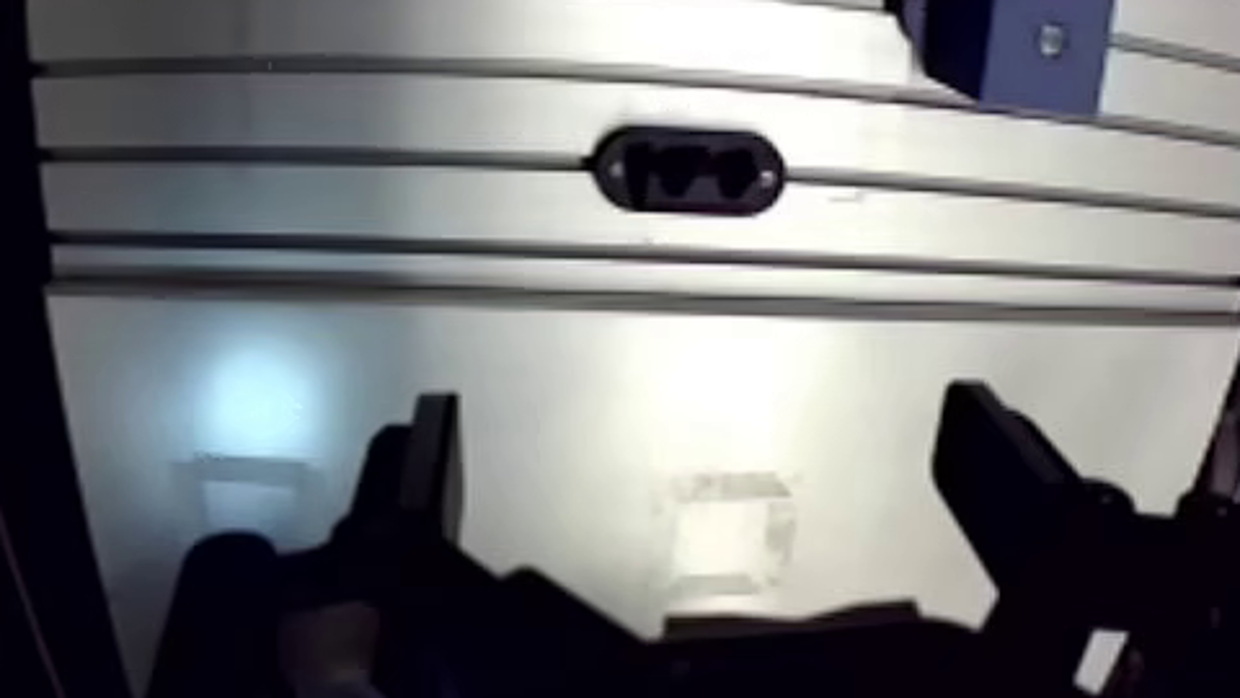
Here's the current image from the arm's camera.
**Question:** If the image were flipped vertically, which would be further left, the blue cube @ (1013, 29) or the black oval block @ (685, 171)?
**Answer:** The black oval block.

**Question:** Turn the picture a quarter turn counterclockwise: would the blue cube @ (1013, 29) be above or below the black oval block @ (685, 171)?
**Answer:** Above.

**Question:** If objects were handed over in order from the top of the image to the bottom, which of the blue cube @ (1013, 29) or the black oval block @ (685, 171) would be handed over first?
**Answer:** The blue cube.

